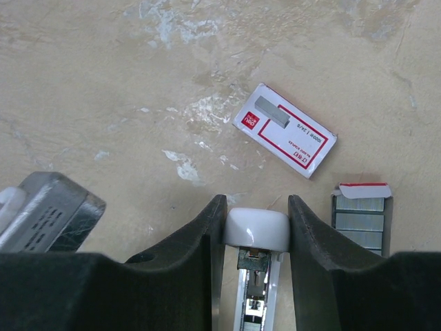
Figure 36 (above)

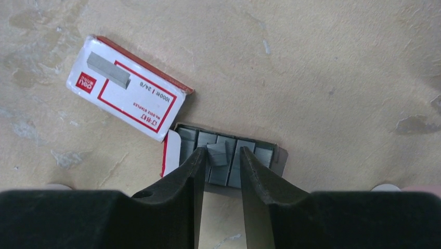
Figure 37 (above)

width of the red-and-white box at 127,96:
4 cm.
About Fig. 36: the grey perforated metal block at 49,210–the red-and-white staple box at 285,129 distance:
15 cm.
